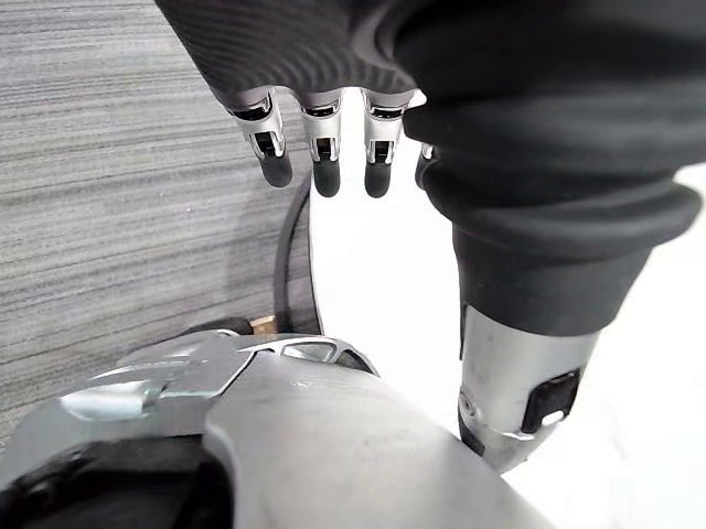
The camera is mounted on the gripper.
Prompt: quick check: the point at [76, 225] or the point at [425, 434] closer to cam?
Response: The point at [425, 434]

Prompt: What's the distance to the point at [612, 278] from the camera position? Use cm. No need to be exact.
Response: 6 centimeters

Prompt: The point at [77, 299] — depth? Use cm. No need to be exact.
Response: 47 centimeters

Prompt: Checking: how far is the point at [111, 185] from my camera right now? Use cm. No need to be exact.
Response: 50 centimeters

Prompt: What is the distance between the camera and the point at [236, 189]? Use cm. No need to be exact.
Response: 55 centimeters

